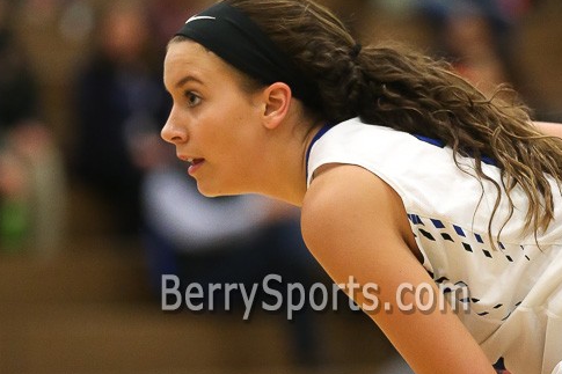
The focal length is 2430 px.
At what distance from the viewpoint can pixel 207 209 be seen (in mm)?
14676

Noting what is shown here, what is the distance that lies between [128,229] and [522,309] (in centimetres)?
1124

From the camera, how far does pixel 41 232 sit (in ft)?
51.8

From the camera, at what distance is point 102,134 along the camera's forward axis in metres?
16.3

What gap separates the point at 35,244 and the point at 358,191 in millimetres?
10692

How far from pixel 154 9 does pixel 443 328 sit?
13045 millimetres

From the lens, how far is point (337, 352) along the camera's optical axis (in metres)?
15.2

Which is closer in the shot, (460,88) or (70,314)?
(460,88)

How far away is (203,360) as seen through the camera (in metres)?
14.6

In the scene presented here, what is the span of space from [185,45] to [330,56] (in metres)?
0.34

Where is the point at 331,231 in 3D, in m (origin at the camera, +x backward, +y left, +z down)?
(-5.14, -0.11, 0.09)

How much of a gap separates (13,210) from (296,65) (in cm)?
1011

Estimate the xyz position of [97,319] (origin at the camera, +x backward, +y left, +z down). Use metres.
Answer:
(-14.46, 1.09, 0.79)

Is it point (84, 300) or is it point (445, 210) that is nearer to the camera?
point (445, 210)

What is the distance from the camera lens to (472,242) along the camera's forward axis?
5315 millimetres

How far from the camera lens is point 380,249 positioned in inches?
202

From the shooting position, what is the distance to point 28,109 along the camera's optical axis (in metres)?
16.3

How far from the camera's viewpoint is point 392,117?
5.75 metres

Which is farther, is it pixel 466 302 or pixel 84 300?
pixel 84 300

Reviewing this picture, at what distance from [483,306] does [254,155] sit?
77 cm

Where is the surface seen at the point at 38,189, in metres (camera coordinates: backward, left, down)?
(-15.61, 1.55, 0.02)
